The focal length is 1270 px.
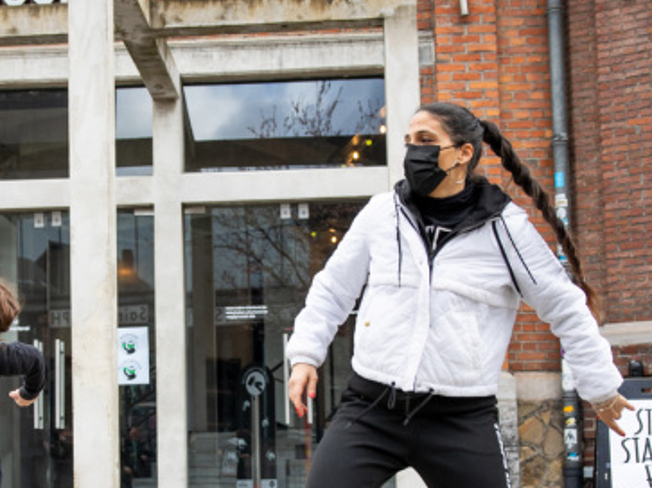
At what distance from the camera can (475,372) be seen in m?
4.18

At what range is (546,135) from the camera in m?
11.1

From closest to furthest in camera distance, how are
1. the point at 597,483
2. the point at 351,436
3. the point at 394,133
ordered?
the point at 351,436
the point at 597,483
the point at 394,133

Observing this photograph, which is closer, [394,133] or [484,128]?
[484,128]

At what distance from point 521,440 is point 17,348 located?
22.0ft

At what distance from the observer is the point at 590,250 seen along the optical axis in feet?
35.7

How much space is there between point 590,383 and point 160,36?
6026 mm

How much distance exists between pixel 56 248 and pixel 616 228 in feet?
15.5

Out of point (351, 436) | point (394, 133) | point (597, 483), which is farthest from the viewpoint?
point (394, 133)

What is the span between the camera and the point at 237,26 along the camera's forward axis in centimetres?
922

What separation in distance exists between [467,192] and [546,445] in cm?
675

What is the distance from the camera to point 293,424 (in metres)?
10.9

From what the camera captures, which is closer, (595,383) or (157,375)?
(595,383)

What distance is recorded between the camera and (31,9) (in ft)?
30.3

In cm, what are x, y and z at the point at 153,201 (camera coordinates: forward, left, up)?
(1086, 148, 36)

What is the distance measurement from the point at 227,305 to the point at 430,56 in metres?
2.74

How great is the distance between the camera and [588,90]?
11.0 m

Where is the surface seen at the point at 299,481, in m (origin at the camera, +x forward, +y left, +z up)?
(10.77, 0.23, -2.02)

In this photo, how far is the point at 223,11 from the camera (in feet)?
30.3

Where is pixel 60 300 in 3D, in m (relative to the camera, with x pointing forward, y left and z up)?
(10.99, 2.33, -0.49)

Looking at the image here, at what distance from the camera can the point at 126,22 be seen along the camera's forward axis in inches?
354

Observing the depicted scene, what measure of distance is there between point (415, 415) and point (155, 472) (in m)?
6.82

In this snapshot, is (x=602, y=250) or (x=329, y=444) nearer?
(x=329, y=444)
